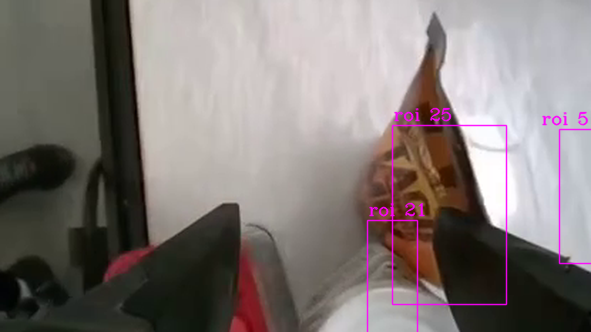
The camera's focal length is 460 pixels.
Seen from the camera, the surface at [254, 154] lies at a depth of 0.23 m.
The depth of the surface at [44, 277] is 1.07 m.
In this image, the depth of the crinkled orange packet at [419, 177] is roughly 0.14 m.
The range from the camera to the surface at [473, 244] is 0.09 m.
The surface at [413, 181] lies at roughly 0.14 m from the camera.
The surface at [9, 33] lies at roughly 1.14 m from the camera.
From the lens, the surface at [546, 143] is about 0.22 m away.
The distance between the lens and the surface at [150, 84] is 0.24 m.
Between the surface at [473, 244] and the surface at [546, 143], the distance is 0.16 m.
